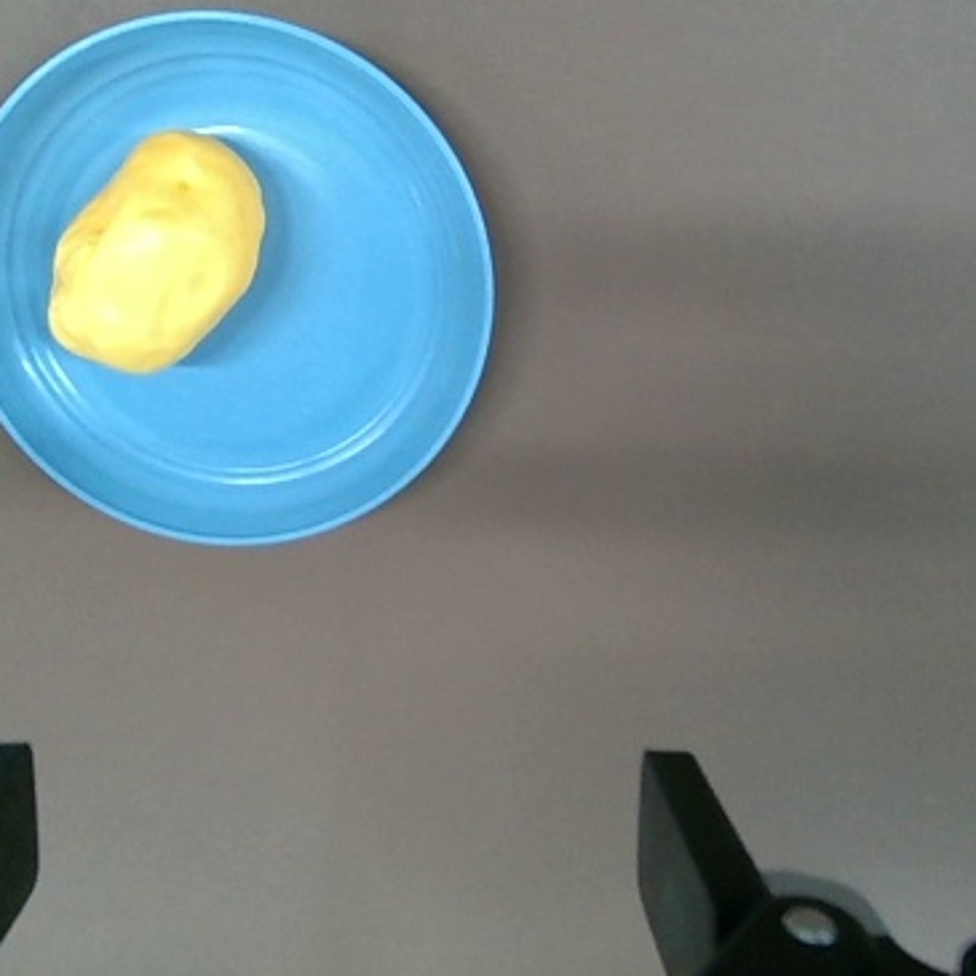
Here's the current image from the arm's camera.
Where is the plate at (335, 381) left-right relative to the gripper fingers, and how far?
Left 18 millimetres
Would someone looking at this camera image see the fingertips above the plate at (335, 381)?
No
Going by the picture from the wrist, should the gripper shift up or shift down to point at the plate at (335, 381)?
Up
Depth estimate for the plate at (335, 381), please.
Roughly 402 millimetres
